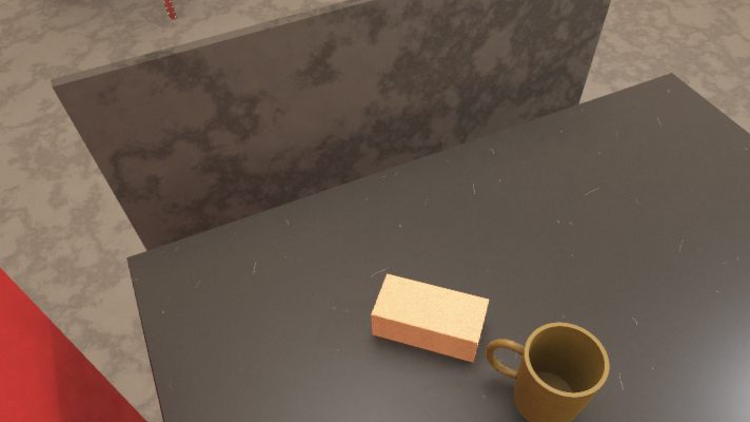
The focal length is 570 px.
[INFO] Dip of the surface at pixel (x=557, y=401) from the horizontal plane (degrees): 88°
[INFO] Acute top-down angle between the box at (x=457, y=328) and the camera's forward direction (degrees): 70°
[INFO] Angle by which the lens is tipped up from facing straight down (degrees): 42°
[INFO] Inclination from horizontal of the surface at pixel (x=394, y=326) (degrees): 89°
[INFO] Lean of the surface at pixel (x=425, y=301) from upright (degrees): 90°
